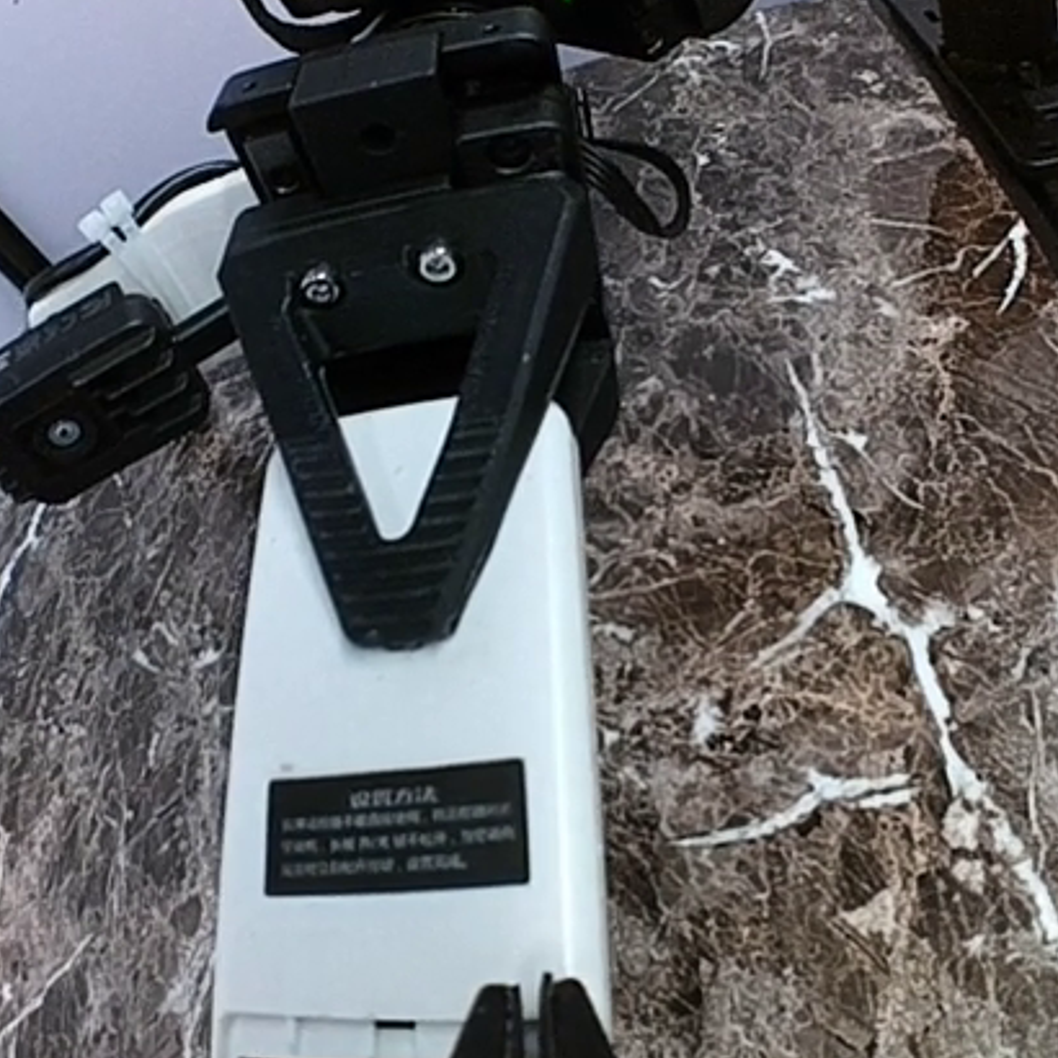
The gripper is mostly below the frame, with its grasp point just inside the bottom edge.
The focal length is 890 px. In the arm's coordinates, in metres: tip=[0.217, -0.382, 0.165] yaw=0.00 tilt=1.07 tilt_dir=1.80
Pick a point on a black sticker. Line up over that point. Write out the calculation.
Black sticker: pixel (416, 829)
Spot straight below the gripper: (749, 1041)
Offset right in the picture ≈ -0.015 m
Offset up in the picture ≈ 0.025 m
Picture right, in the arm's axes = (cos(yaw), sin(yaw)) = (cos(0.00), sin(0.00)) = (1.000, 0.000)
Picture up, in the arm's axes = (-sin(yaw), cos(yaw)) = (0.000, 1.000)
Move = offset right × picture right + offset up × picture up = -0.015 × (1.000, 0.000) + 0.025 × (0.000, 1.000) = (-0.015, 0.025) m
Goal = tip + move = (0.217, -0.382) + (-0.015, 0.025) = (0.202, -0.357) m
Length of the move = √((-0.015)² + 0.025²) = 0.029 m
Lined up to begin with (within 0.02 m)? 0.029 ≥ 0.02, so no
